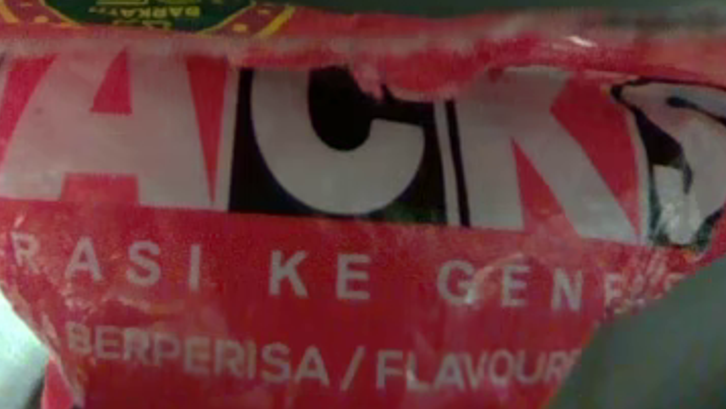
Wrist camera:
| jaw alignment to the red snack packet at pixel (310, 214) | 3 millimetres right; 35 millimetres up |
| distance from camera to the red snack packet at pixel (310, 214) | 64 millimetres |
